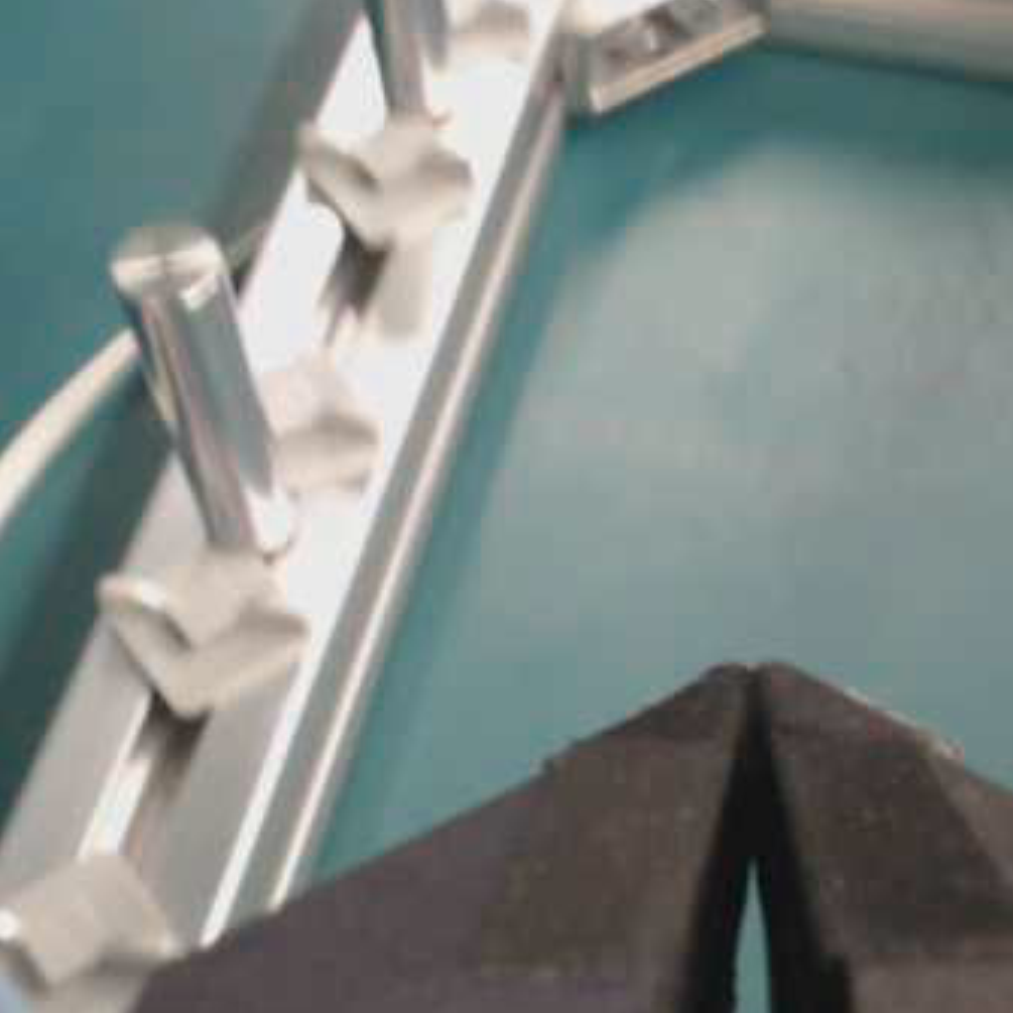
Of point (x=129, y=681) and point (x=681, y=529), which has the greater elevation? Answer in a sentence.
It's point (x=129, y=681).
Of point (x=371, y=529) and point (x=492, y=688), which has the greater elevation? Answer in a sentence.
Point (x=371, y=529) is higher.
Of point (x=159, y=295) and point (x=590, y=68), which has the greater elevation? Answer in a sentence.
Point (x=159, y=295) is higher.
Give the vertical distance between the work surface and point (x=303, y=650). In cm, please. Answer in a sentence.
Its height is 3.0 cm.
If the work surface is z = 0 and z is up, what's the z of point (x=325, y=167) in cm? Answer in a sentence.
It's 3.5 cm up.
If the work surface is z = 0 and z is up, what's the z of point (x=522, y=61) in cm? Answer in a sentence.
Its height is 3.1 cm.
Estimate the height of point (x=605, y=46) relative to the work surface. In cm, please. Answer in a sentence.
Its height is 1.7 cm.
